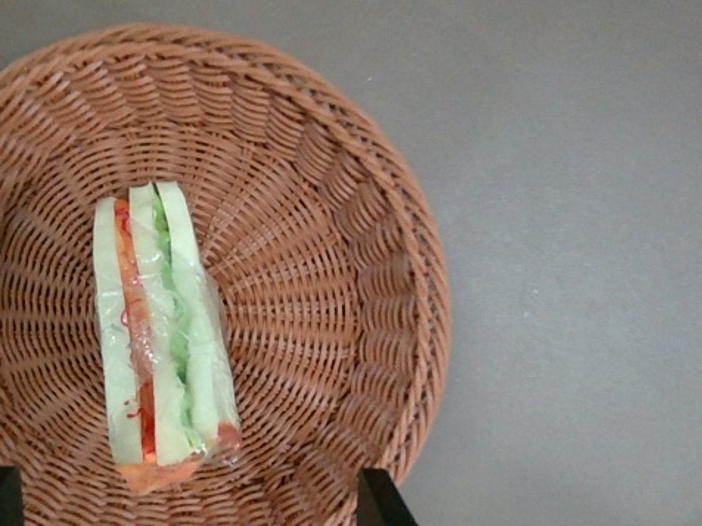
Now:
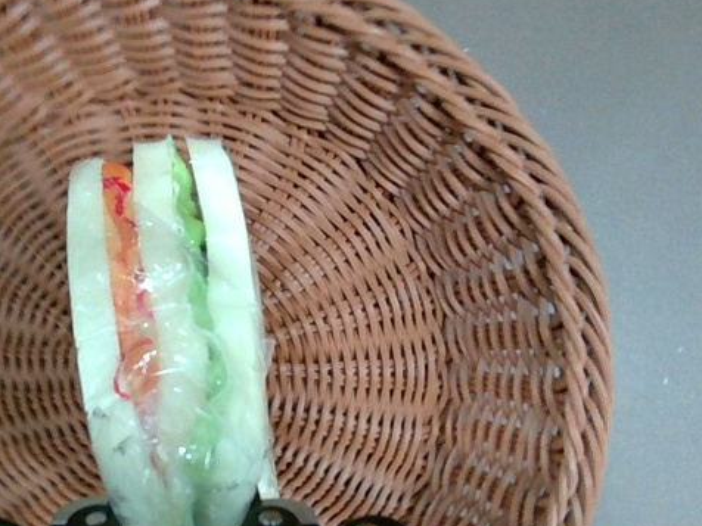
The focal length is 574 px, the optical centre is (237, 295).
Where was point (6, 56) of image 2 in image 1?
[48, 106]
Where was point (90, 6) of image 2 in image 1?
[101, 72]
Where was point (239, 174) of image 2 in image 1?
[207, 177]
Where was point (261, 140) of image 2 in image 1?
[222, 151]
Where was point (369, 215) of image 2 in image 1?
[298, 201]
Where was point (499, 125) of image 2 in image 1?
[369, 141]
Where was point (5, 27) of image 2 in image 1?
[47, 88]
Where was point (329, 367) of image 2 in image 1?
[273, 307]
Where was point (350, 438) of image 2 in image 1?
[290, 357]
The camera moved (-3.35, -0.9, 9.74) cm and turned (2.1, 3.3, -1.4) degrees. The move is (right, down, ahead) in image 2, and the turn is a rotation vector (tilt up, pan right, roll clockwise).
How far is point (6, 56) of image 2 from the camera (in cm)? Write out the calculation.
Same point in image 1: (48, 106)
Lens distortion: small
With the camera's turn undone = (48, 106) rotated by (-2.1, -3.3, 1.4) degrees = (18, 120)
Shift in y = 120 - 56 = 64 px
Pixels from centre = 120 - 295 = -175 px
Depth = (focal length * move down - pixels from centre * move ahead) / shift = (574 * (-0.9) - (-175) * 9.74) / 64 = (-516.6 - (-1704.5)) / 64 = 1187.9 / 64 = 18.6 cm
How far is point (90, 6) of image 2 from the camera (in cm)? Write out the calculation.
Same point in image 1: (101, 72)
Lens distortion: small
With the camera's turn undone = (101, 72) rotated by (-2.1, -3.3, 1.4) degrees = (73, 89)
Shift in y = 89 - 6 = 83 px
Pixels from centre = 89 - 295 = -206 px
Depth = (focal length * move down - pixels from centre * move ahead) / shift = (574 * (-0.9) - (-206) * 9.74) / 83 = (-516.6 - (-2006.44)) / 83 = 1489.84 / 83 = 17.9 cm
